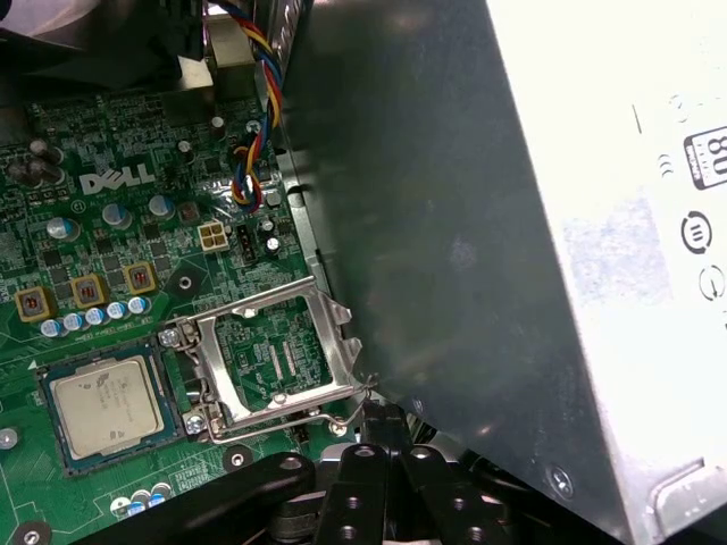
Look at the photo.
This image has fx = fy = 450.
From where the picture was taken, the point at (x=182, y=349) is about 17.8 cm away.
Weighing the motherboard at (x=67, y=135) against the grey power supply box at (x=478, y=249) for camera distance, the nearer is the grey power supply box.
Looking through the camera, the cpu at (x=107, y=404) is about 16.7 cm away.
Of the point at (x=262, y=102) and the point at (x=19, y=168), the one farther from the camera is the point at (x=262, y=102).
